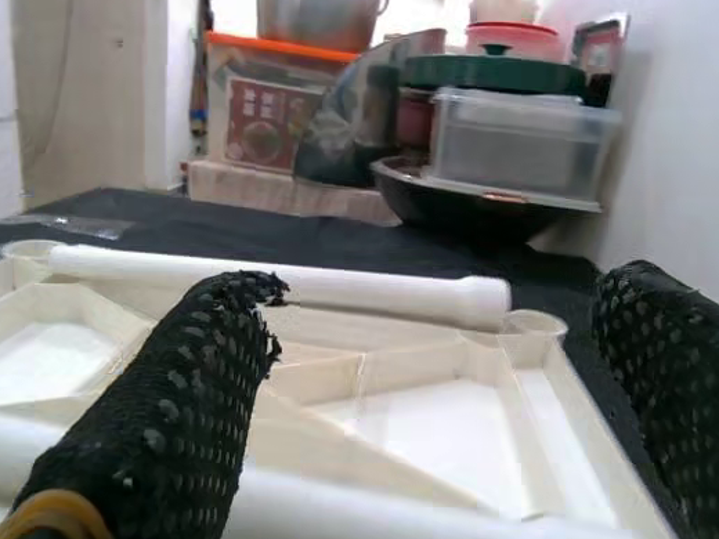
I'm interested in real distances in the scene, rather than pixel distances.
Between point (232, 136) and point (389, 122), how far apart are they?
321 mm

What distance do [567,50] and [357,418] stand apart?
0.841 metres

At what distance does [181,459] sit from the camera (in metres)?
0.065

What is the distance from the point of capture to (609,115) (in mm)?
734

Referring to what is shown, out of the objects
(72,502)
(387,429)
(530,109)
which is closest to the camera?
(72,502)

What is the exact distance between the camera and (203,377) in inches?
2.89

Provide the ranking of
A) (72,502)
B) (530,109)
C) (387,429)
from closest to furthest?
(72,502), (387,429), (530,109)

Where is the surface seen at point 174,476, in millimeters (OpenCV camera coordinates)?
(-21, 23, 64)

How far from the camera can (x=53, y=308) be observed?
437mm

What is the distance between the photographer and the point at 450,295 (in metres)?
0.461

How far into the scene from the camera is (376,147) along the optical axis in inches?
44.70

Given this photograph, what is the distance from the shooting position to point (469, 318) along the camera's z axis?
0.457 meters

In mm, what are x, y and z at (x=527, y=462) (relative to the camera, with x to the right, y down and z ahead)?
(101, 116, 332)

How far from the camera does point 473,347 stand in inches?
17.25

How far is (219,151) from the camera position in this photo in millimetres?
1173

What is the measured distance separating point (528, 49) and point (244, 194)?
0.609 m

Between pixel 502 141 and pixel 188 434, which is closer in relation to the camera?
pixel 188 434

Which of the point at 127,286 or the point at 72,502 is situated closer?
the point at 72,502

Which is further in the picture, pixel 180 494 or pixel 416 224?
pixel 416 224

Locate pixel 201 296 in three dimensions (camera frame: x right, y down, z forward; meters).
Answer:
(-0.024, 0.004, 0.088)

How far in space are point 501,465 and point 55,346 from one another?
1.017 feet

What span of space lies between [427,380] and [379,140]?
803 mm

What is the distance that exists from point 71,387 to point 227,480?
327mm
